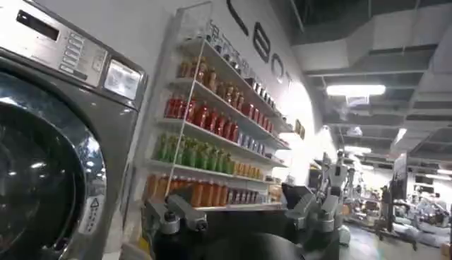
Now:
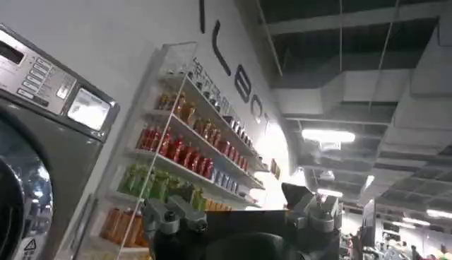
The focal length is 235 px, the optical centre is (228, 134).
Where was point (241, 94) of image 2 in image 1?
[260, 54]
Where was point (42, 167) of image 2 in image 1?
[91, 137]
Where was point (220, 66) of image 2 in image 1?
[237, 25]
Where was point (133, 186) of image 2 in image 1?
[166, 153]
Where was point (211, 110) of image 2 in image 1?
[232, 73]
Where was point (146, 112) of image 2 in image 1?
[169, 81]
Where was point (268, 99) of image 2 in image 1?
[289, 57]
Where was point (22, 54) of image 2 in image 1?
[57, 30]
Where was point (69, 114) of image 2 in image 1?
[106, 86]
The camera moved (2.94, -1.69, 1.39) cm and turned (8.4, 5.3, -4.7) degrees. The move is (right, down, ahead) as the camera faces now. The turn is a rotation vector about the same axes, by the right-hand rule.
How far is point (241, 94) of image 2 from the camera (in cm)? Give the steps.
In image 1: (260, 54)
Lens distortion: small
Corrected for the turn = (260, 54) rotated by (-8.4, -5.3, 4.7) degrees = (242, 93)
Parallax in x = 242 - 241 = 1 px, too small to triangulate
Depth ≈ 364.5 cm
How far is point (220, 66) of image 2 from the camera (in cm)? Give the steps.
In image 1: (237, 25)
Lens distortion: small
Corrected for the turn = (237, 25) rotated by (-8.4, -5.3, 4.7) degrees = (222, 65)
Parallax in x = 222 - 220 = 2 px, too small to triangulate
Depth ≈ 301.4 cm
